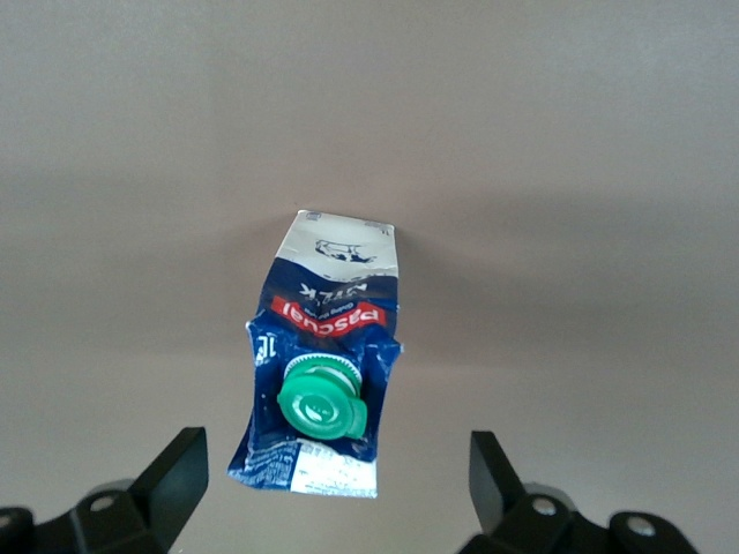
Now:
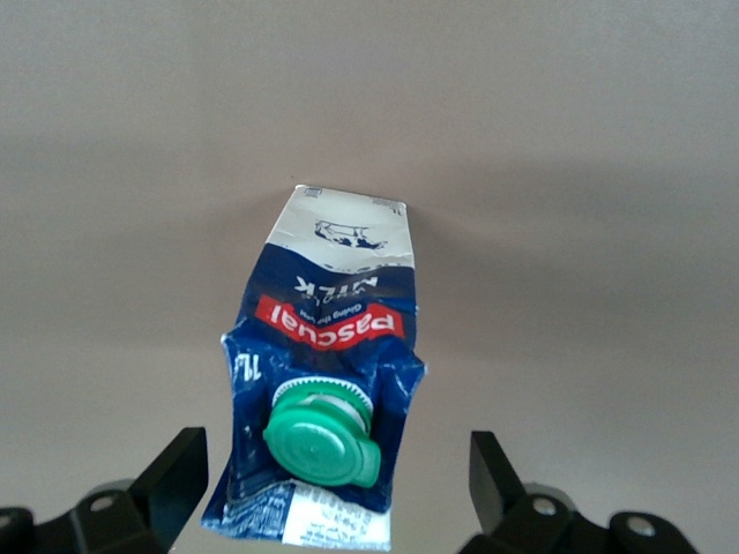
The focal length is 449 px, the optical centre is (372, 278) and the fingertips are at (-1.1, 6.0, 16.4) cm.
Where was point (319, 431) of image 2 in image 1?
[320, 395]
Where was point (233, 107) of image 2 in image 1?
[245, 145]
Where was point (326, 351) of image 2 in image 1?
[325, 337]
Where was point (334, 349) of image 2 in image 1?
[331, 336]
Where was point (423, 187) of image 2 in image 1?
[409, 212]
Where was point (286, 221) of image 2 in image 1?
[292, 239]
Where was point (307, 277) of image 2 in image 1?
[310, 284]
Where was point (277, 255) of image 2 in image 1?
[285, 266]
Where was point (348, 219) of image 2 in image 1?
[343, 239]
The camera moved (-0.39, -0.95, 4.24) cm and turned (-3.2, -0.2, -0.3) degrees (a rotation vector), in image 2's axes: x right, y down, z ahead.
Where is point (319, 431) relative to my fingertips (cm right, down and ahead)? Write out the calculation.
Match in image 1: (320, 395)
Lens distortion: small
With the camera's turn undone = (320, 395) rotated by (3.2, 0.2, 0.3) degrees = (322, 368)
Parallax in y = 368 − 431 = -63 px
Pixels from centre = 368 − 278 = 90 px
Depth = (focal length × move down − pixels from centre × move ahead) / parallax = (449 × (-0.95) − 90 × 4.24) / (-63) = (-426.55 − 381.6) / (-63) = -808.15 / (-63) = 12.8 cm
Right of the camera = (x − centre x) × depth / focal length = (319 − 372) × 12.8 / 449 = -1.5 cm
Down from the camera = (y − centre y) × depth / focal length = (431 − 278) × 12.8 / 449 = 4.4 cm
From the fingertips = (right, down, depth) − fingertips = (-1.5, 4.4, 12.8) − (-1.1, 6.0, 16.4) = (-0.4, -1.6, -3.6) cm
Between the fingers? no
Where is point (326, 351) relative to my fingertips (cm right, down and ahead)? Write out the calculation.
Match in image 1: (325, 337)
Lens distortion: small
With the camera's turn undone = (325, 337) rotated by (3.2, 0.2, 0.3) degrees = (327, 311)
Parallax in y = 311 − 351 = -40 px
Pixels from centre = 311 − 278 = 33 px
Depth = (focal length × move down − pixels from centre × move ahead) / parallax = (449 × (-0.95) − 33 × 4.24) / (-40) = (-426.55 − 139.92) / (-40) = -566.47 / (-40) = 14.2 cm
Right of the camera = (x − centre x) × depth / focal length = (326 − 372) × 14.2 / 449 = -1.5 cm
Down from the camera = (y − centre y) × depth / focal length = (351 − 278) × 14.2 / 449 = 2.3 cm
From the fingertips = (right, down, depth) − fingertips = (-1.5, 2.3, 14.2) − (-1.1, 6.0, 16.4) = (-0.4, -3.7, -2.2) cm
Between the fingers? no
